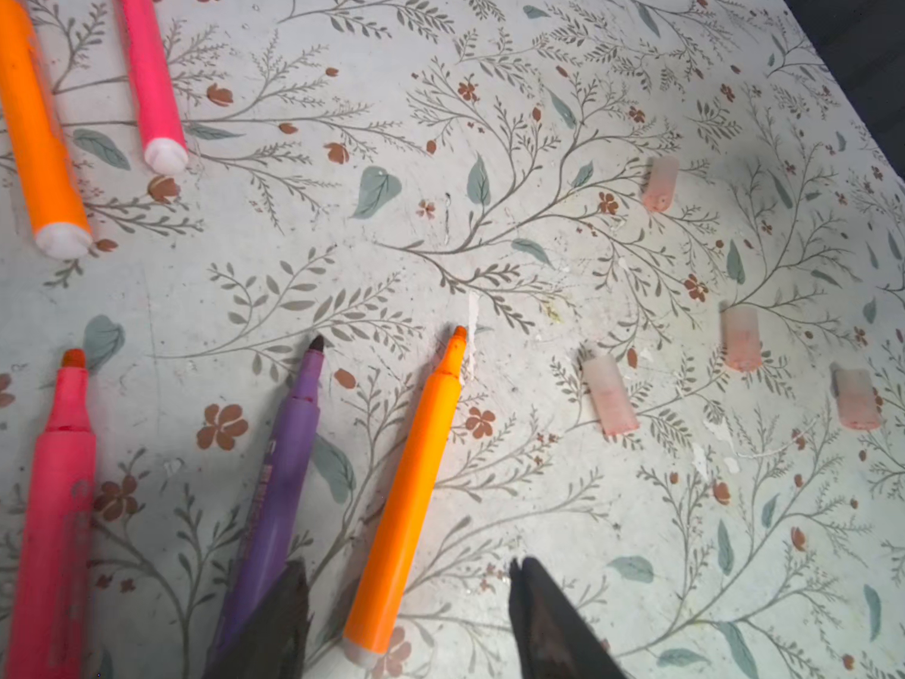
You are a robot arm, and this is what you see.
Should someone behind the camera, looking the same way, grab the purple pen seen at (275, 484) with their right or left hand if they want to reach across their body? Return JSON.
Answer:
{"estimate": "right"}
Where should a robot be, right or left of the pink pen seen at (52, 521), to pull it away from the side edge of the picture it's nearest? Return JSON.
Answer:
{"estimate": "right"}
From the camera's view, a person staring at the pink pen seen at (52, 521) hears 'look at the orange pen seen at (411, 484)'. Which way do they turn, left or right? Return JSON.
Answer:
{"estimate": "right"}
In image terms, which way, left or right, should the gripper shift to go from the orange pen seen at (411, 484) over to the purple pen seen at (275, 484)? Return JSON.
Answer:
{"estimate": "left"}
